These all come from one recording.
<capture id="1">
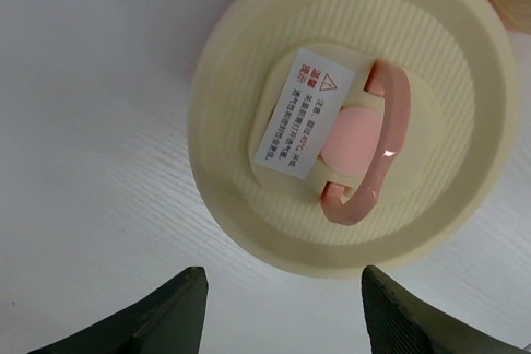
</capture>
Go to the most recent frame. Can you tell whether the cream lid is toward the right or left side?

right

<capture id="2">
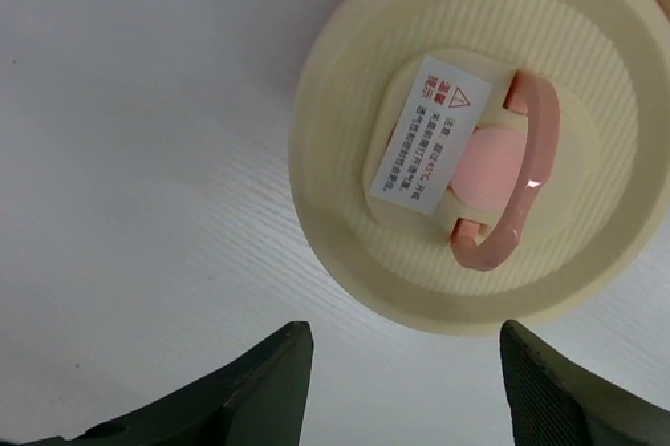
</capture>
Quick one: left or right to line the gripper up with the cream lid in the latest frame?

right

